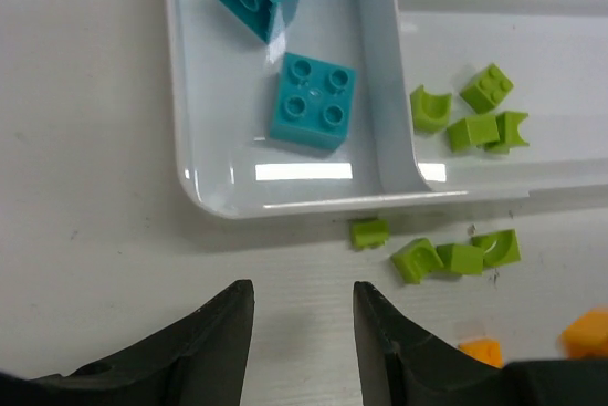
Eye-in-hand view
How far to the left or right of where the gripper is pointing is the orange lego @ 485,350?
3.2 inches to the right to line up with the orange lego @ 485,350.
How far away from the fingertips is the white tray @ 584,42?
Approximately 8.3 inches.
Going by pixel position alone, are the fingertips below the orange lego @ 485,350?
No.
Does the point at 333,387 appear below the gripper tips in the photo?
Yes.
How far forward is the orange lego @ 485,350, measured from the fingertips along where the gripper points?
0.3 inches ahead.
